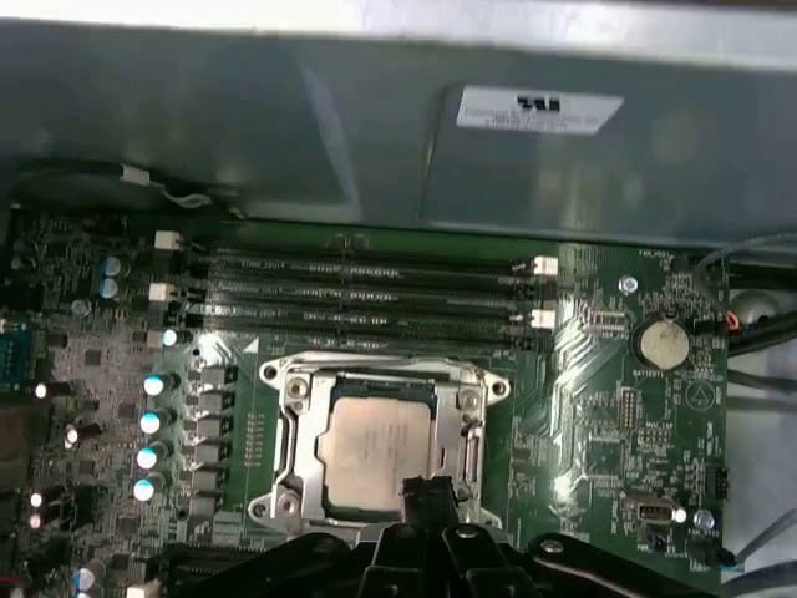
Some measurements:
How wide must the gripper open to fit around the round silver coin battery seen at (660, 343) in metres? Answer: 0.021 m.
distance from camera to the round silver coin battery seen at (660, 343) in metres? Answer: 0.199 m.
